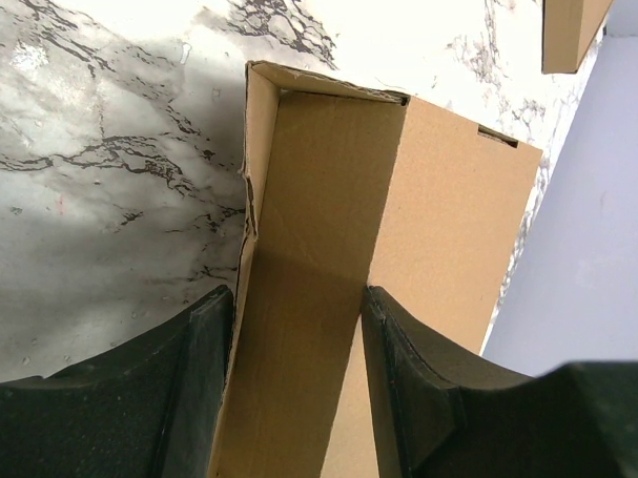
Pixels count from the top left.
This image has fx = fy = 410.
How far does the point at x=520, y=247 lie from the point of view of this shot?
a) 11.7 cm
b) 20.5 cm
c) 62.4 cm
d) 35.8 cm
c)

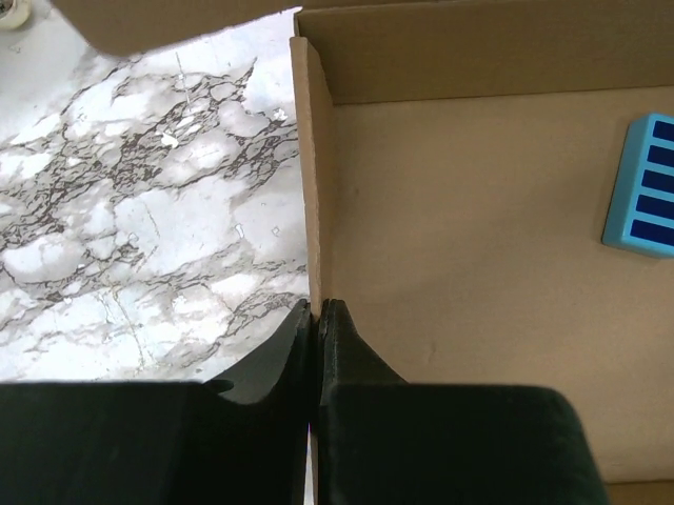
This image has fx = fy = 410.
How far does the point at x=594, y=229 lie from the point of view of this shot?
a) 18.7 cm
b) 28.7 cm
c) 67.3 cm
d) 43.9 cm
a)

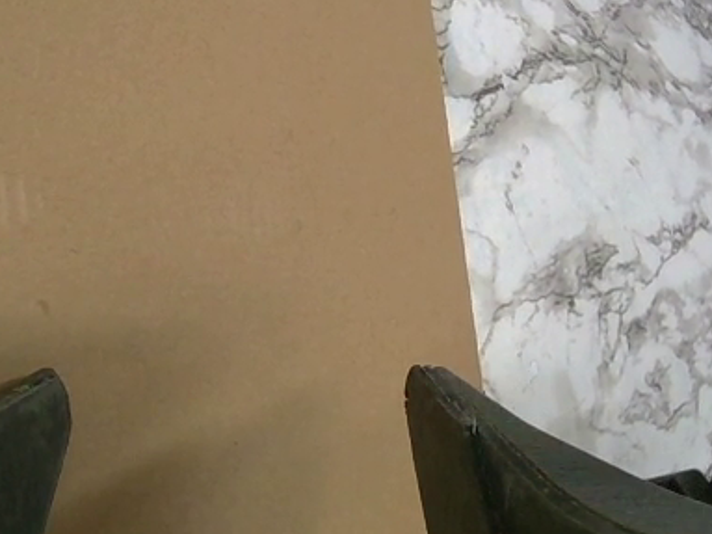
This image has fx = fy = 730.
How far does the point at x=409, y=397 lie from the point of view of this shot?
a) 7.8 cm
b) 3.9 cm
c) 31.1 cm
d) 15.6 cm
d)

